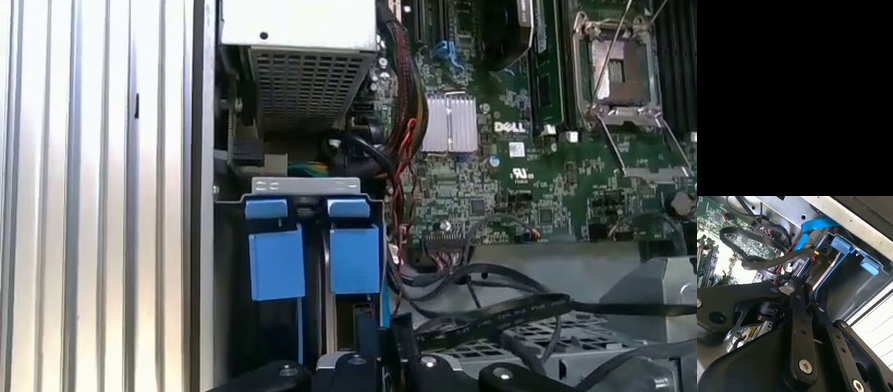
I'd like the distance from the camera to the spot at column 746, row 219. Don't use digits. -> twenty-eight centimetres
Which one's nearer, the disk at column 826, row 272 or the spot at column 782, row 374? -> the spot at column 782, row 374
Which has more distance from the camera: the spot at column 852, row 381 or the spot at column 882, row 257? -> the spot at column 882, row 257
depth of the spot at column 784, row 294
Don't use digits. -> twelve centimetres
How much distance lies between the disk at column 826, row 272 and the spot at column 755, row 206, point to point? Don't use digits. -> twenty centimetres
